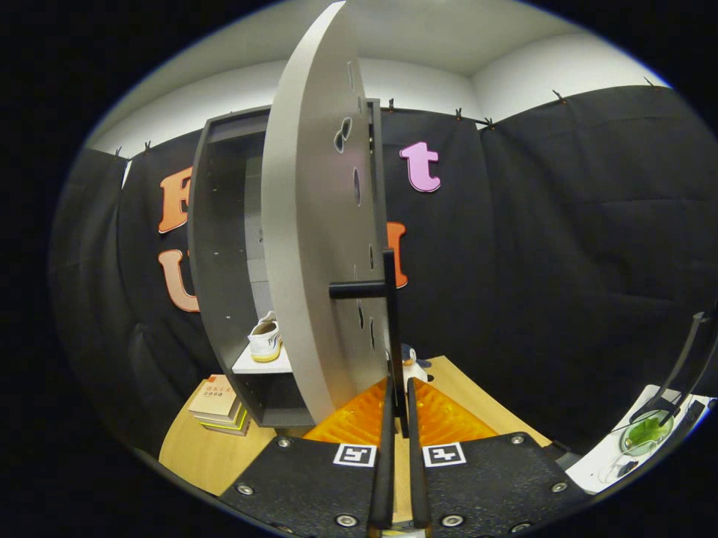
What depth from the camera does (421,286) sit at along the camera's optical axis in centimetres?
98.0

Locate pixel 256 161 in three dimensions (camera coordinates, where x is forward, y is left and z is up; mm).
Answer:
(677, 345, 394)

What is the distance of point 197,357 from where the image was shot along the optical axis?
0.911 metres

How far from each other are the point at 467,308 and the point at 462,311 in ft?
0.083

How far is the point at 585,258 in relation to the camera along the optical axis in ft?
1.929

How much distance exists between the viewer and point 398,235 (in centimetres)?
94.0

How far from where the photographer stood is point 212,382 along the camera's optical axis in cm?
66.8

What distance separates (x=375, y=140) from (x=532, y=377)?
1184 mm

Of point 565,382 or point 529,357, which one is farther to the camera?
point 529,357

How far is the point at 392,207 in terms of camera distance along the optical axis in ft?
3.079

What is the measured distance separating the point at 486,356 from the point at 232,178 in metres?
1.338

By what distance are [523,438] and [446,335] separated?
1.050 m

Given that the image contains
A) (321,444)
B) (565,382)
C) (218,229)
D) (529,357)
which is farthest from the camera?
(529,357)

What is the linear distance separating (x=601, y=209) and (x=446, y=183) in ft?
2.163

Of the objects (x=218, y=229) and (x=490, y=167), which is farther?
(x=490, y=167)

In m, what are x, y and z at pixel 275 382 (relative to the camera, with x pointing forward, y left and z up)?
(0.643, 0.269, -0.388)

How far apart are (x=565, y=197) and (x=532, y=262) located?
0.349 m

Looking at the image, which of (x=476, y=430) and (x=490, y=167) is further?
(x=490, y=167)

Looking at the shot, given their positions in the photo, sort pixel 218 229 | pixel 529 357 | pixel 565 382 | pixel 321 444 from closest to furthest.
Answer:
pixel 321 444, pixel 218 229, pixel 565 382, pixel 529 357

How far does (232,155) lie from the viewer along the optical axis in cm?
53.8

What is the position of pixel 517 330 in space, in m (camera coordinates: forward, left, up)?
(0.900, -0.699, -0.318)

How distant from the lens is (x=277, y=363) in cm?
46.7

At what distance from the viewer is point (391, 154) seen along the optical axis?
0.916 meters
